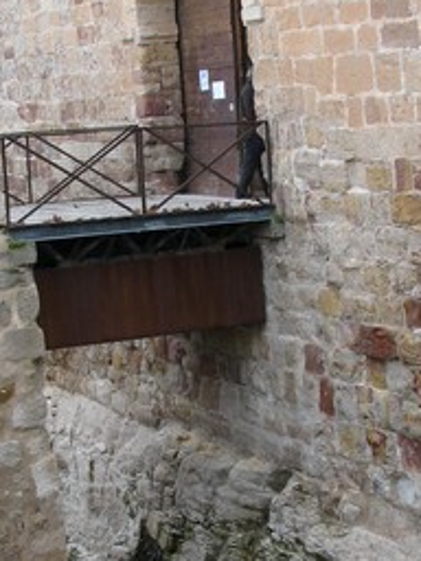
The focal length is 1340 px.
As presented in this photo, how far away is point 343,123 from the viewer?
6.76 metres

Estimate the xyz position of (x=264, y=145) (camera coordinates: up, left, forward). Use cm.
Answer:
(74, -30, 743)

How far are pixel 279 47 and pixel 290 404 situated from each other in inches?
77.0

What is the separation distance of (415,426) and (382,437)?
287mm

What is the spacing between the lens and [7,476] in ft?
19.4

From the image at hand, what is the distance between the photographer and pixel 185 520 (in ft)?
27.1

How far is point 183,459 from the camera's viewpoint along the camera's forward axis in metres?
8.53

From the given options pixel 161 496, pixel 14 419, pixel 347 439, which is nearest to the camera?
pixel 14 419

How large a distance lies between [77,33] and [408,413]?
4288mm

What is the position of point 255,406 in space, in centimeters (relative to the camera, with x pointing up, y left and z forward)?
(-74, -26, 786)

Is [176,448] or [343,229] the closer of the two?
[343,229]

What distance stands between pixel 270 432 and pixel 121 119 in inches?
100

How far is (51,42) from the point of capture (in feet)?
32.5

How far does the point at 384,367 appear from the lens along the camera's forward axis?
6.67 m

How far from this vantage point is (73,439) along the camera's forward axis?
32.9 feet

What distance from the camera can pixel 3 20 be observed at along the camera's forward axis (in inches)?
421

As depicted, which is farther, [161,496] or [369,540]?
[161,496]

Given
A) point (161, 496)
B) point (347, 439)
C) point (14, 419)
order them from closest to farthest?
point (14, 419), point (347, 439), point (161, 496)

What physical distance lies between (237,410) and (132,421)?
4.89 feet

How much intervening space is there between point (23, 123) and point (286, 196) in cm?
386

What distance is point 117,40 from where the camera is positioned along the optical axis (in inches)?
355

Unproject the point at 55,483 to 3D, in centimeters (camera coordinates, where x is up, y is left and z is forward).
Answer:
(-91, 70, 603)

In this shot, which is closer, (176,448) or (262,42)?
(262,42)
